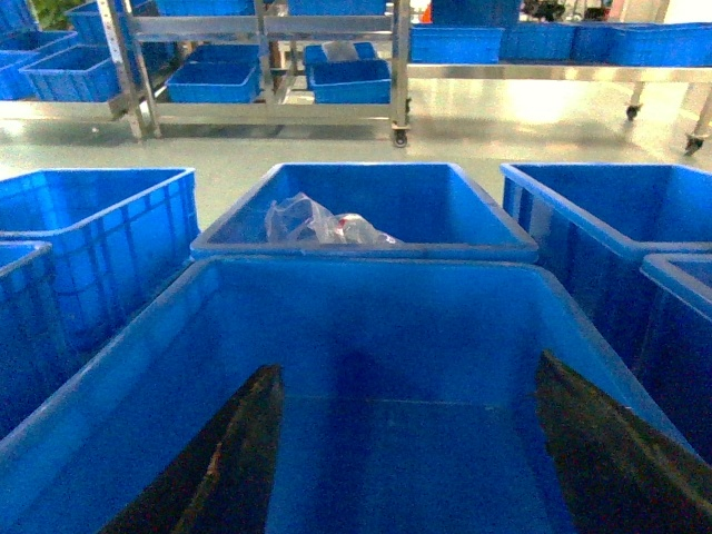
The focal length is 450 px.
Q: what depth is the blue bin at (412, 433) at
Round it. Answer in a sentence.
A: It's 42 cm away.
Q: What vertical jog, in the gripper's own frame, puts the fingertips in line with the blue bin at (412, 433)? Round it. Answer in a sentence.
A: It's 27 cm down.
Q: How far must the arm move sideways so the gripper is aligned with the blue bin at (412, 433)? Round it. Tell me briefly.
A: 4 cm to the right.
